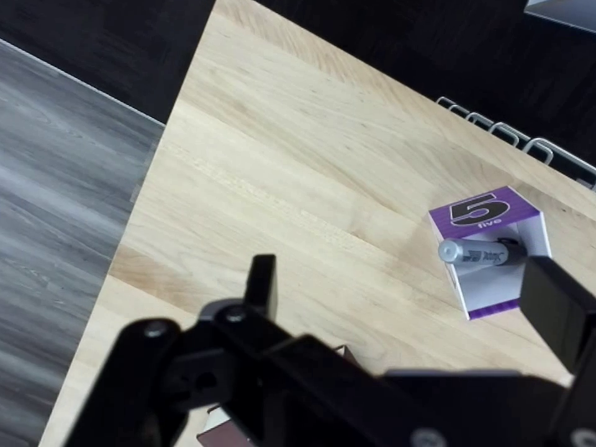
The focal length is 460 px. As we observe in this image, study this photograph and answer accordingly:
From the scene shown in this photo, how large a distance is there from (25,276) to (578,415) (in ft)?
5.73

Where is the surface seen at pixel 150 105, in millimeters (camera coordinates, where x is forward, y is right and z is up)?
(1294, -412, 330)

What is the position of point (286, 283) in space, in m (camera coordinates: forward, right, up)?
(0.487, -0.012, -0.064)

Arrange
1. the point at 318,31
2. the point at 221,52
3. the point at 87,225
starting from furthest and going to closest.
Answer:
1. the point at 87,225
2. the point at 318,31
3. the point at 221,52

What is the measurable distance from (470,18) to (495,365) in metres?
0.96

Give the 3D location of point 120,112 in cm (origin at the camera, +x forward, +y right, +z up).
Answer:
(131.0, -50.0, 31.5)

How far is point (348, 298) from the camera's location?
48.6 centimetres

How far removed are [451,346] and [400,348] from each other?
55 millimetres

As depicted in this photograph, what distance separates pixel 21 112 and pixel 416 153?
4.287ft

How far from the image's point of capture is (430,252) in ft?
1.51

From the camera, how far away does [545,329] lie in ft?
0.47

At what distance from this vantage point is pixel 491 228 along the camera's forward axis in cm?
36.3

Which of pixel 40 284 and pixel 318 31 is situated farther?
pixel 40 284

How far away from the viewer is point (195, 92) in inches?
16.91

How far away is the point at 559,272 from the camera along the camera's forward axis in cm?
13.9

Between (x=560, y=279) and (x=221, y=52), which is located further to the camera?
(x=221, y=52)

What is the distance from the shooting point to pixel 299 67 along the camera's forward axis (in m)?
0.41

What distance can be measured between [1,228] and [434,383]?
66.53 inches

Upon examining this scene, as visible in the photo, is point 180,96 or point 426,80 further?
point 426,80

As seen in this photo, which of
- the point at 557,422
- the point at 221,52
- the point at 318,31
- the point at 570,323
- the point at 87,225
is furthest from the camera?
the point at 87,225

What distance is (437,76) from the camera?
3.928 feet

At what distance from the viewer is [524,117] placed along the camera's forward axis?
1.21 metres

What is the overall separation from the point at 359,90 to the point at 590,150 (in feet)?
3.64
